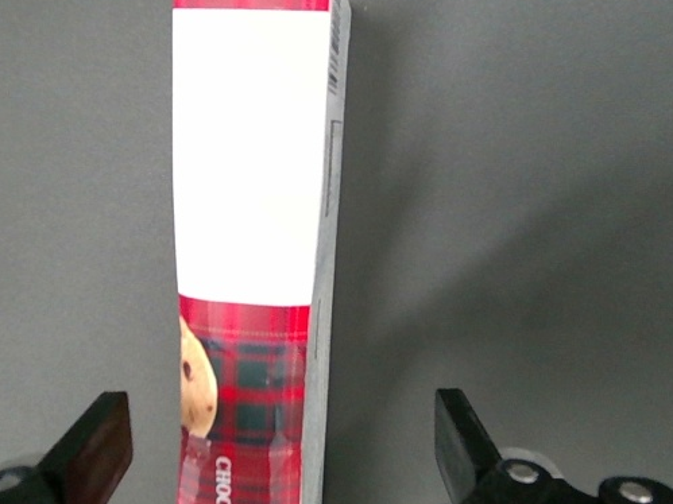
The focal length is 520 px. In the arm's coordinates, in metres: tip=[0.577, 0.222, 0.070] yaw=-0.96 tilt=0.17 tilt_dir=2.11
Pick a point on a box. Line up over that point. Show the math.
Box: pixel (247, 163)
Where the gripper would land: (277, 391)
Gap right in the picture ≈ -0.002 m
Gap up in the picture ≈ 0.071 m
Picture right, in the arm's axes = (cos(yaw), sin(yaw)) = (cos(-0.96), sin(-0.96)) = (0.574, -0.819)
Picture up, in the arm's axes = (-sin(yaw), cos(yaw)) = (0.819, 0.574)
Move = gap right × picture right + gap up × picture up = -0.002 × (0.574, -0.819) + 0.071 × (0.819, 0.574) = (0.057, 0.042) m
Goal = tip + move = (0.577, 0.222) + (0.057, 0.042) = (0.634, 0.264) m
Length of the move = √(0.057² + 0.042²) = 0.071 m
Lined up before moving (within 0.02 m)? 0.071 ≥ 0.02, so no
